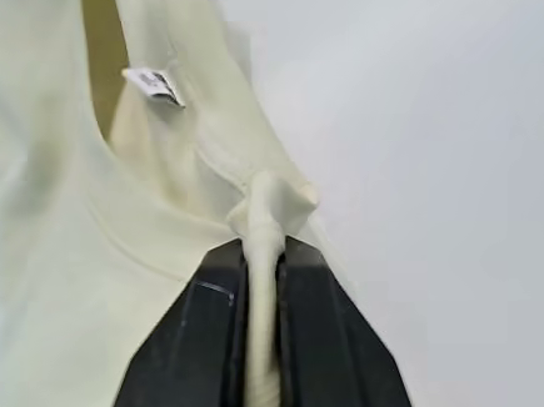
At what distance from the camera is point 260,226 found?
8.5 cm

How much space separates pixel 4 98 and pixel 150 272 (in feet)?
0.411

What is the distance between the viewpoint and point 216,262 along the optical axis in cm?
7.2

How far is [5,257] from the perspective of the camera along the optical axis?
0.151 m

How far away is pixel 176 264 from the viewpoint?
4.54 inches

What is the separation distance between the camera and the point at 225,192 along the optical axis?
12.0 cm

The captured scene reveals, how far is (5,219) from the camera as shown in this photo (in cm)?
15.8

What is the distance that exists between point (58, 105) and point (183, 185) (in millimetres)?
86

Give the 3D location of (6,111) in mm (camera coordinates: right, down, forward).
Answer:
(-122, -42, 176)

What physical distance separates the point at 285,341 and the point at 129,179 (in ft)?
0.347

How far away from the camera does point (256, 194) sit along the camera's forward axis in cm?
10.1

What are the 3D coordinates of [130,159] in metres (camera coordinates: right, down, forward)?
(-0.056, -0.017, 0.149)

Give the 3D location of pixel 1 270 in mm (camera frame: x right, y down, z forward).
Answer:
(-108, 27, 149)

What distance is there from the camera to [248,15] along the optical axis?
0.177m

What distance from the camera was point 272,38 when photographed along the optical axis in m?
0.171

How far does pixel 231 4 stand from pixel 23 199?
127mm
